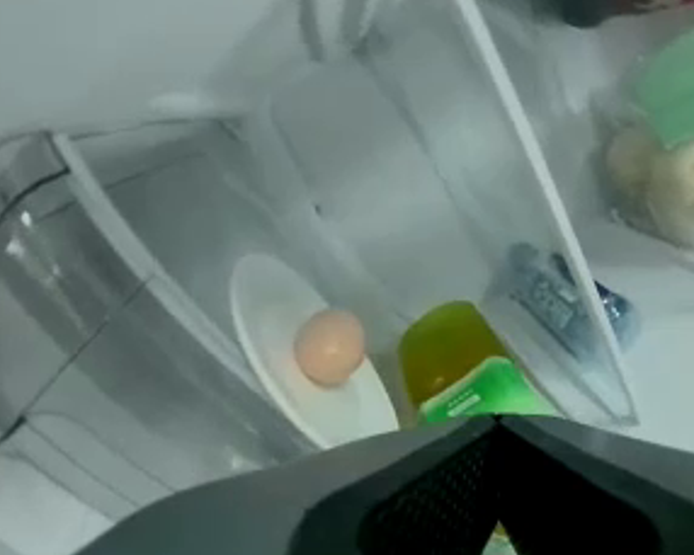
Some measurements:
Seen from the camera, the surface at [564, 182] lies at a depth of 42.8 cm.
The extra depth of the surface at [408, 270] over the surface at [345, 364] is 25.8 cm.
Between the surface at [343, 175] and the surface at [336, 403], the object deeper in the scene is the surface at [343, 175].
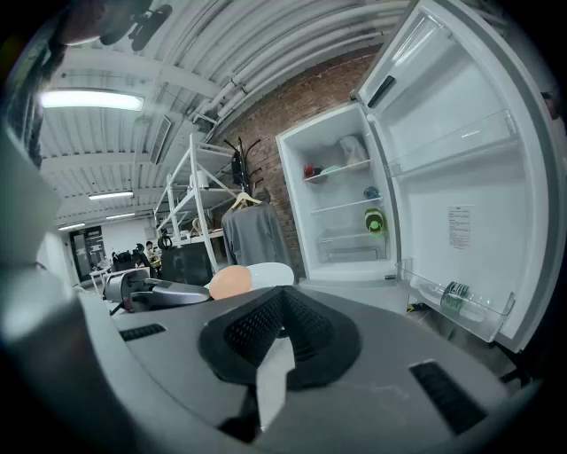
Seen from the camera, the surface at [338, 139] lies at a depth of 70.4 cm.
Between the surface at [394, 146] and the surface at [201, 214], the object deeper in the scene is the surface at [201, 214].
